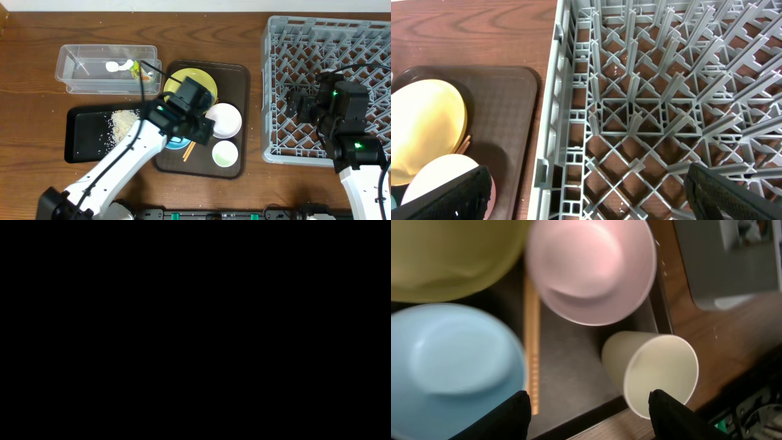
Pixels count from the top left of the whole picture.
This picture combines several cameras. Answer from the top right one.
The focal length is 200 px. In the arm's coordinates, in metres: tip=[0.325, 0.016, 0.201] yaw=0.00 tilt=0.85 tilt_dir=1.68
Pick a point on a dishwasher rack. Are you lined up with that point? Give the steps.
Dishwasher rack: pixel (636, 122)
Where the gripper would land, going straight down: (602, 190)
Error right in the image ≈ 0.046 m
Error up in the image ≈ 0.077 m
Image right, in the arm's axes = (cos(yaw), sin(yaw)) = (cos(0.00), sin(0.00)) = (1.000, 0.000)
Image up, in the arm's axes = (-sin(yaw), cos(yaw)) = (0.000, 1.000)
Move = error right × image right + error up × image up = 0.046 × (1.000, 0.000) + 0.077 × (0.000, 1.000) = (0.046, 0.077) m
New position = tip + move = (0.325, 0.016) + (0.046, 0.077) = (0.371, 0.093) m
Distance to move = √(0.046² + 0.077²) = 0.090 m
Lined up (within 0.02 m)? 0.090 ≥ 0.02, so no
